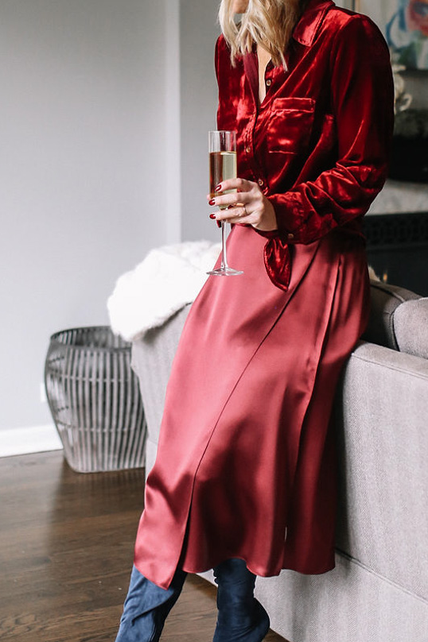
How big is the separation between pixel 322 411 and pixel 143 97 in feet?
6.86

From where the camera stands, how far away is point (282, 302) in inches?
82.0

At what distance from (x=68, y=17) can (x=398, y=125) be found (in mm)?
1368

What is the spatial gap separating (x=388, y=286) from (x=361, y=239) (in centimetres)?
23

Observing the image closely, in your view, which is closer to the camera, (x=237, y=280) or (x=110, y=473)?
(x=237, y=280)

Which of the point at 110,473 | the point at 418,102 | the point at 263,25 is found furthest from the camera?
the point at 418,102

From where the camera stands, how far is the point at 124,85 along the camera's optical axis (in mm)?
3834

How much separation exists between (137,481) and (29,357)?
0.63 meters

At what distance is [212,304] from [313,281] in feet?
0.78

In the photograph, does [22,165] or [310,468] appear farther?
[22,165]

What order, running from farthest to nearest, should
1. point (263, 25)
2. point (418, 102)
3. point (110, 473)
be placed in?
point (418, 102), point (110, 473), point (263, 25)

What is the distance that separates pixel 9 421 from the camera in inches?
151

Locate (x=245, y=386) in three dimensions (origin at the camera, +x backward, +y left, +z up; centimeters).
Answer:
(-205, -6, -12)

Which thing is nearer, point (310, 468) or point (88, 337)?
point (310, 468)

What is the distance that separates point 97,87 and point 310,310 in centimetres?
198

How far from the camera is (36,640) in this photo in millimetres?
2482

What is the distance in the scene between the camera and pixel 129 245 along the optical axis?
3.95 m

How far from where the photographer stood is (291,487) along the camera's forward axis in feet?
6.92

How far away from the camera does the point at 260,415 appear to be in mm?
2041

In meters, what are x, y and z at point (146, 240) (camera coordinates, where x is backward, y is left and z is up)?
(-3.98, 0.25, 0.30)

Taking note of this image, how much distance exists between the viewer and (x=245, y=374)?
6.74 feet

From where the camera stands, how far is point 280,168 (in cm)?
207

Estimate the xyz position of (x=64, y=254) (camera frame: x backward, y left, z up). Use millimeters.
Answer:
(-3835, 545, 241)
